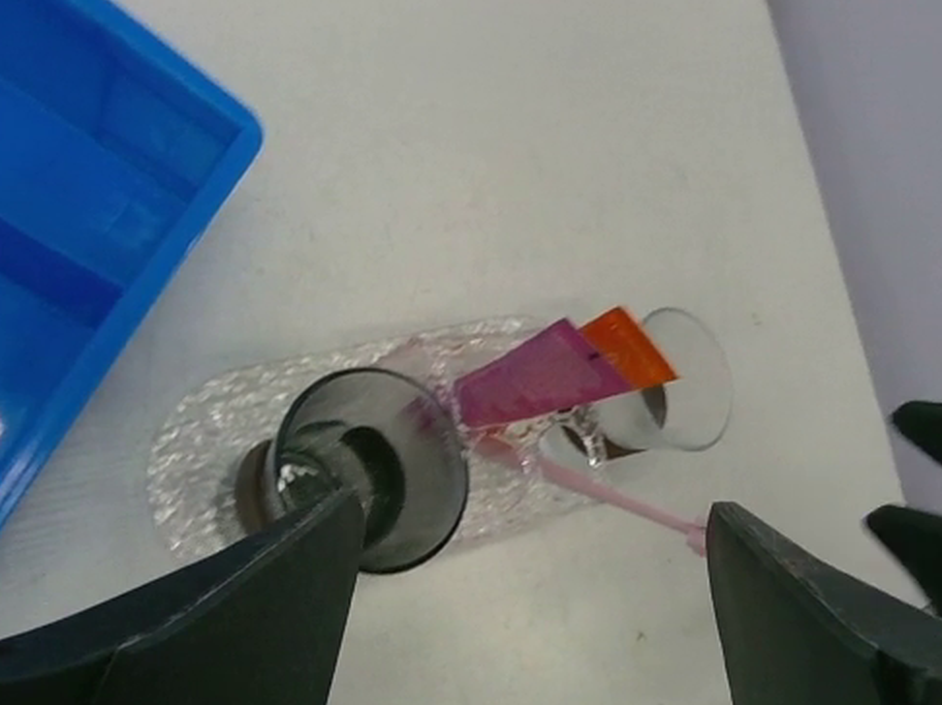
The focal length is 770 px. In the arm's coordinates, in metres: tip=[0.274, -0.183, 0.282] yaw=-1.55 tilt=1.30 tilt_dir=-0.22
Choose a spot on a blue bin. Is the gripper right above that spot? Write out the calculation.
Blue bin: at (92, 152)
Where the gripper would land: (171, 603)
Offset right in the image ≈ -0.071 m
Offset up in the image ≈ 0.203 m
Image right, in the arm's axes = (cos(yaw), sin(yaw)) = (cos(-1.55), sin(-1.55)) = (0.021, -1.000)
Image up, in the arm's axes = (-sin(yaw), cos(yaw)) = (1.000, 0.021)
Move = offset right × image right + offset up × image up = -0.071 × (0.021, -1.000) + 0.203 × (1.000, 0.021) = (0.202, 0.075) m
New position = tip + move = (0.274, -0.183) + (0.202, 0.075) = (0.476, -0.108) m
Length of the move = √(0.202² + 0.075²) = 0.215 m
Lined up (within 0.02 m)? 0.215 ≥ 0.02, so no
